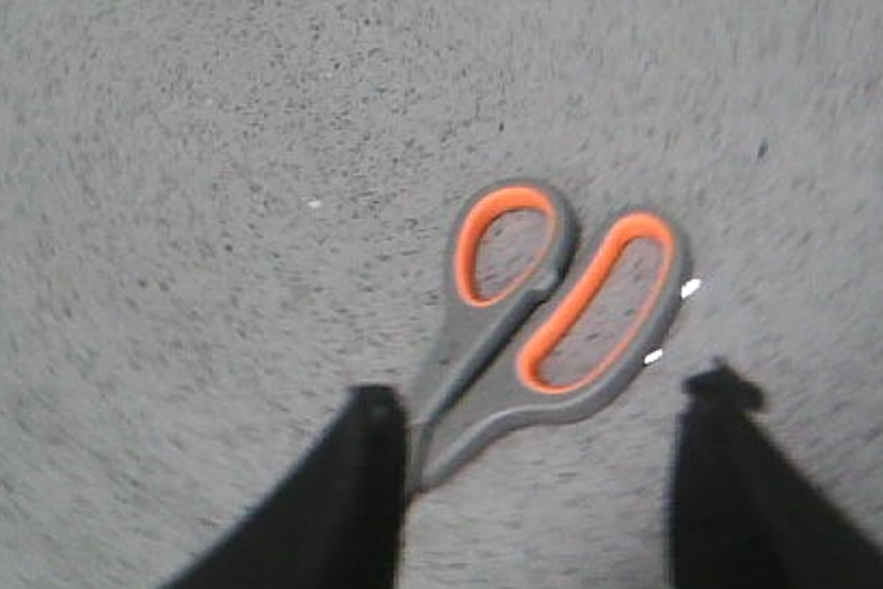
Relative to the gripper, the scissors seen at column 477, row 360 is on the left.
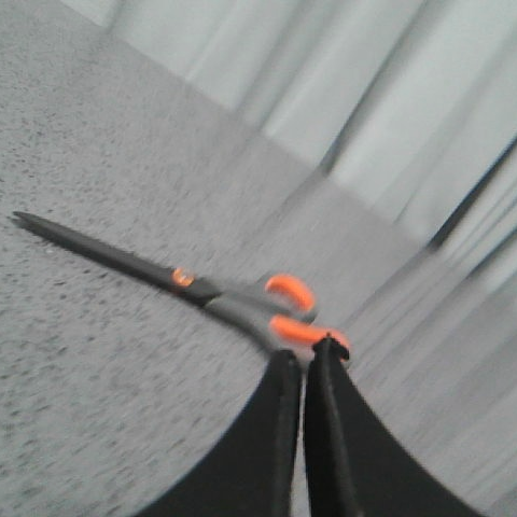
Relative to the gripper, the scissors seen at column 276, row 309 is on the left.
